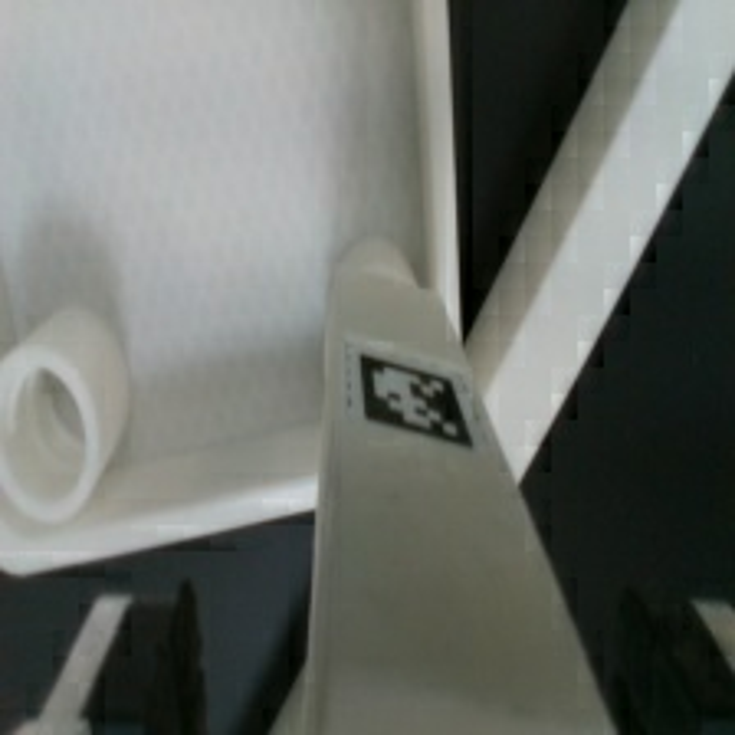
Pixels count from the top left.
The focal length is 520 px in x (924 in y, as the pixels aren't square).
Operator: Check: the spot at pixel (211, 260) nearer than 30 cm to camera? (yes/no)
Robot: Yes
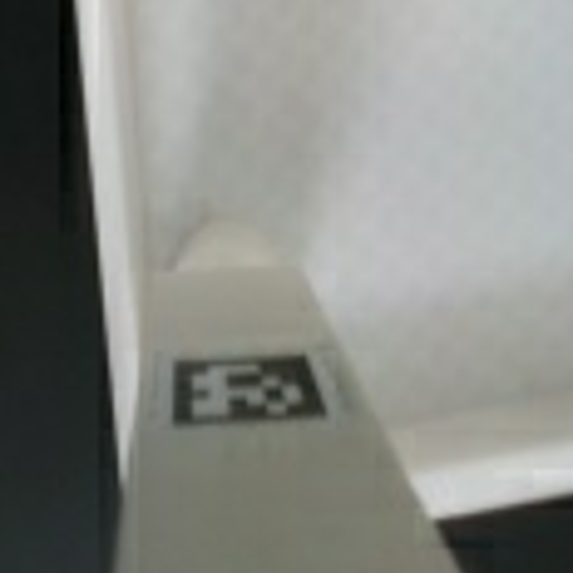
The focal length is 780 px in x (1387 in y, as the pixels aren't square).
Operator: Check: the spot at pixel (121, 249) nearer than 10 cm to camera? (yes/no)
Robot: No
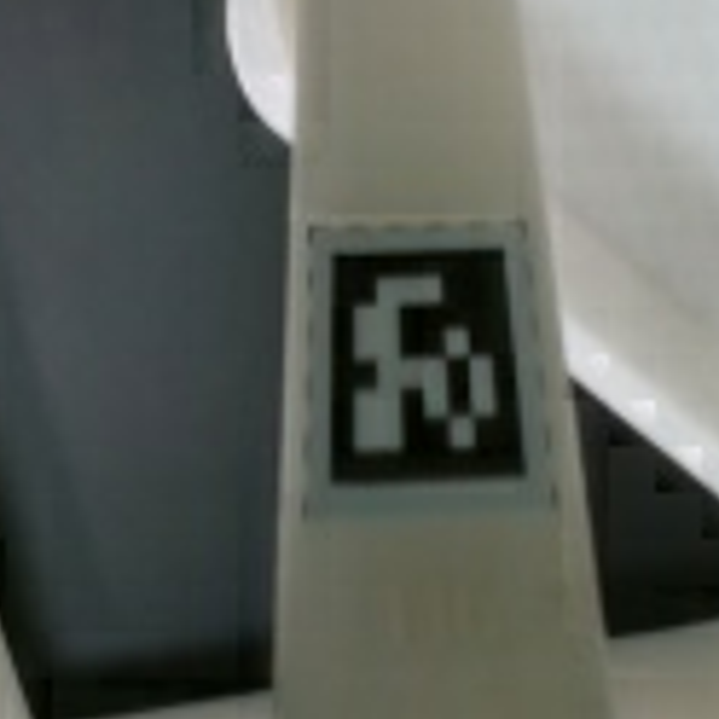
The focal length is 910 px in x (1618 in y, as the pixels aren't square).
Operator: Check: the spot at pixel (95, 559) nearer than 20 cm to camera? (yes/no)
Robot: No
